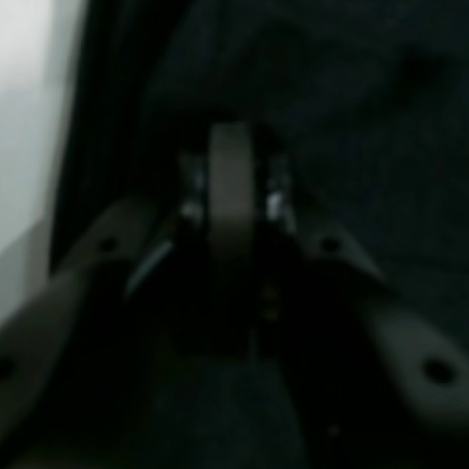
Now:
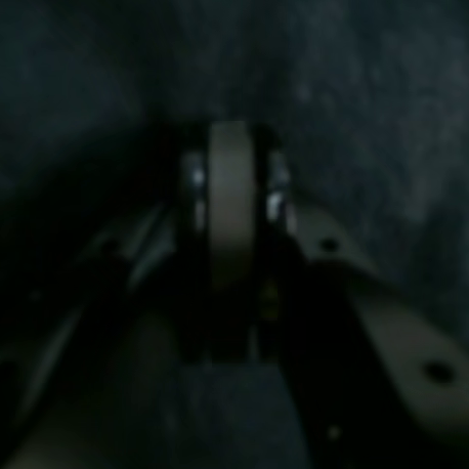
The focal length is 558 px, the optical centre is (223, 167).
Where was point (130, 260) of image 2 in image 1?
on the gripper
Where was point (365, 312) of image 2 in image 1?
on the gripper
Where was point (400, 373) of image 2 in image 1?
on the gripper
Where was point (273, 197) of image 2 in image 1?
on the gripper
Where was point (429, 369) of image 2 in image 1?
on the gripper
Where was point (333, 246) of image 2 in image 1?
on the gripper
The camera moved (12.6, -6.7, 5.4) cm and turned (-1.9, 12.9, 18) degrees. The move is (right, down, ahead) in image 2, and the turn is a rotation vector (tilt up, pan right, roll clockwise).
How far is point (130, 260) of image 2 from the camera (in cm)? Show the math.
Same point in image 1: it moves with the camera, so can't triangulate
Depth ≈ 8.4 cm
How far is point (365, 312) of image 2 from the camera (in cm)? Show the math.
Same point in image 1: it moves with the camera, so can't triangulate
Depth ≈ 7.0 cm
